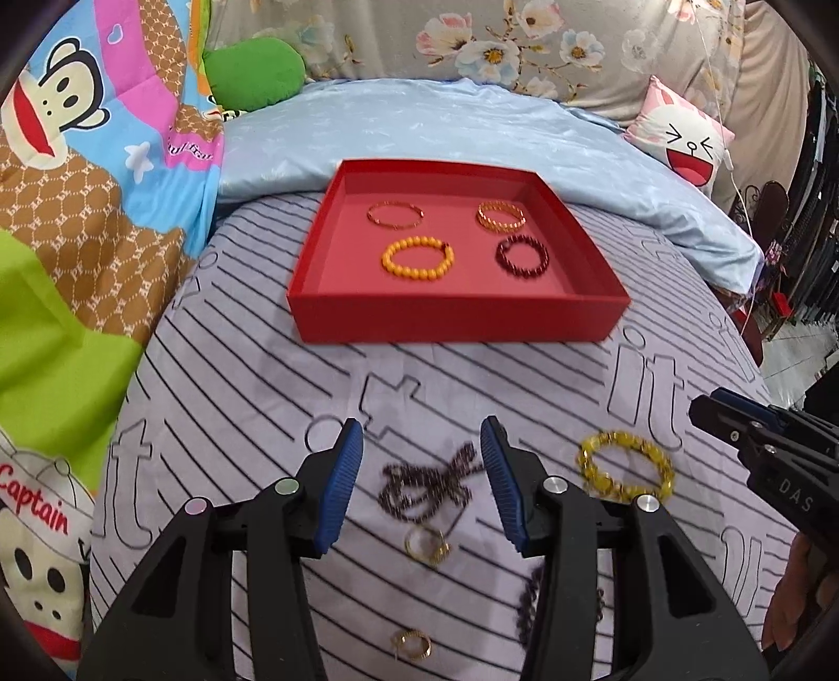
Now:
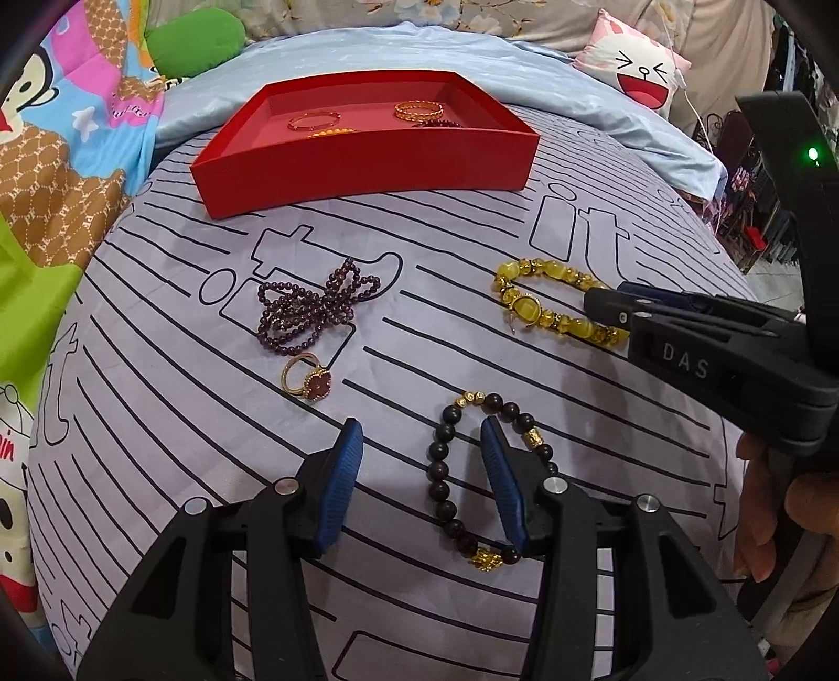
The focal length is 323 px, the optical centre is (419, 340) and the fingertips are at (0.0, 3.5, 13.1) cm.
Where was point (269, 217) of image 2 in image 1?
[370, 357]
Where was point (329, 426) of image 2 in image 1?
[447, 581]
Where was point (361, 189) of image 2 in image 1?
[461, 338]
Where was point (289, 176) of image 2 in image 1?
[397, 322]
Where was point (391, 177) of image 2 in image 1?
[491, 330]
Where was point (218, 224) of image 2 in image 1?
[312, 350]
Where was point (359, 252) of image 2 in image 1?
[467, 419]
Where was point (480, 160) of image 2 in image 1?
[573, 320]
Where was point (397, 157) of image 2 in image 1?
[504, 317]
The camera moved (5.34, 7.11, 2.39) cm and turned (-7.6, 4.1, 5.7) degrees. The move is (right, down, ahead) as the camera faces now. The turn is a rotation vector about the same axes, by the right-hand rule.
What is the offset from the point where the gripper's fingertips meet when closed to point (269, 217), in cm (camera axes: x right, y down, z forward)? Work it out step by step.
Same point in image 1: (370, 357)
Lens distortion: too large to triangulate
Estimated depth ≈ 19.3 cm
Right of the camera ≈ -10.3 cm
Down from the camera ≈ -8.4 cm
Offset = (right, down, depth) - fingertips = (-10.3, -8.4, 19.3) - (0.0, 3.5, 13.1) = (-10.3, -11.9, 6.2) cm
Would closing now pinch that exact spot? no
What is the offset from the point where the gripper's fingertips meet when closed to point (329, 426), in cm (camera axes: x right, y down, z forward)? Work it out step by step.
Same point in image 1: (447, 581)
Lens distortion: too large to triangulate
Estimated depth ≈ 12.7 cm
Right of the camera ≈ -3.7 cm
Down from the camera ≈ 3.6 cm
Offset = (right, down, depth) - fingertips = (-3.7, 3.6, 12.7) - (0.0, 3.5, 13.1) = (-3.7, 0.1, -0.4) cm
Would closing now pinch that exact spot? maybe
